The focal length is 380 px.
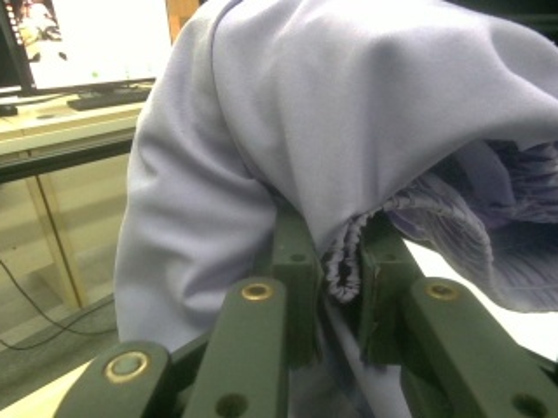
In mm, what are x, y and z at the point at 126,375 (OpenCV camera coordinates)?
(-23, 25, 58)

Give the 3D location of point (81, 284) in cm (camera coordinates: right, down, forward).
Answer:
(-75.4, 28.9, 146.4)

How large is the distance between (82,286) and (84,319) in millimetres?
127

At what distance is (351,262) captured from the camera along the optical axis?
8.5cm

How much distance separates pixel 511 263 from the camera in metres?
0.112

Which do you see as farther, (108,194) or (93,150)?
(108,194)

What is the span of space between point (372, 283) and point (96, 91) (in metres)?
1.742

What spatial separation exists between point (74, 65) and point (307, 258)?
1700 millimetres

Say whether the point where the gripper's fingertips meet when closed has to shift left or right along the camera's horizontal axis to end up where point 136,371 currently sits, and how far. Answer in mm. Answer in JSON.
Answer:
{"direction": "left", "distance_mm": 35}

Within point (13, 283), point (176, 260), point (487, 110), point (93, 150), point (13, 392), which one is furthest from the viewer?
point (13, 283)

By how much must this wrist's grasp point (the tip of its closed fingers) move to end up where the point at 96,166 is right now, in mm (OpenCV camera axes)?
(-662, -160, 1255)

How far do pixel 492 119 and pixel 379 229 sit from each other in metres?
0.033

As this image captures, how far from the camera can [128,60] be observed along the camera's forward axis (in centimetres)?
160.5

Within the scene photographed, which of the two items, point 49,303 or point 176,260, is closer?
point 176,260

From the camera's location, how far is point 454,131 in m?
0.075

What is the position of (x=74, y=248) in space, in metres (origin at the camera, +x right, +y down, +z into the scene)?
(-0.747, 0.143, 1.403)

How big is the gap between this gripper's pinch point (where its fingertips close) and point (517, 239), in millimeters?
60

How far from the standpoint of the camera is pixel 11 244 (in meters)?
1.241

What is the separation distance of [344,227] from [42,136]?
135.0 centimetres

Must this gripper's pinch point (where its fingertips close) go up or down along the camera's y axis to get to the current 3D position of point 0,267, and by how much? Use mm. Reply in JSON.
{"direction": "down", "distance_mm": 179}

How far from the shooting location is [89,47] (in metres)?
1.491

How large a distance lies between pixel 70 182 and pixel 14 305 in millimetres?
539

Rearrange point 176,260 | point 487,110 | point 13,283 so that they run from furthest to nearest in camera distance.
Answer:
point 13,283 → point 176,260 → point 487,110

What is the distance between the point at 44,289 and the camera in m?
1.515

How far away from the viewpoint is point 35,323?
1397 mm

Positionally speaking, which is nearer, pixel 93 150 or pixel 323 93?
pixel 323 93

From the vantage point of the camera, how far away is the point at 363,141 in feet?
0.261
